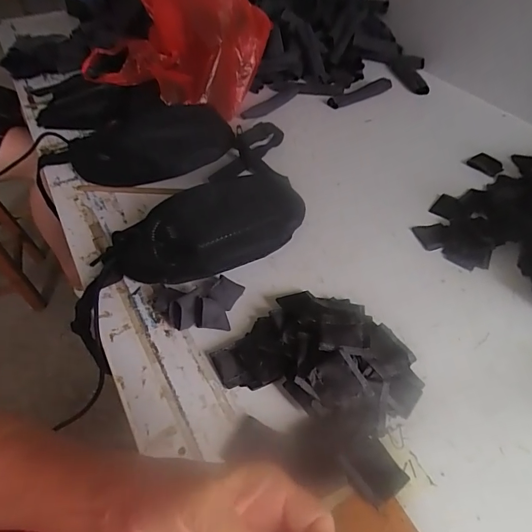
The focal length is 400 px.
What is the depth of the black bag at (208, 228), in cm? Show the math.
Endpoints: (113, 265), (302, 198)
Real size ≈ 27.7 cm
Apparent size = √((302 - 113)² + (265 - 198)²) = 201 px
Distance = focal length × real size / apparent size = 400 × 27.7 / 201 = 55.1 cm
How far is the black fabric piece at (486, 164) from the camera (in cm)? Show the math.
Endpoints: (471, 157), (501, 171)
Real size ≈ 5.7 cm
Apparent size = √((501 - 471)² + (171 - 157)²) = 33 px
Distance = focal length × real size / apparent size = 400 × 5.7 / 33 = 69.1 cm
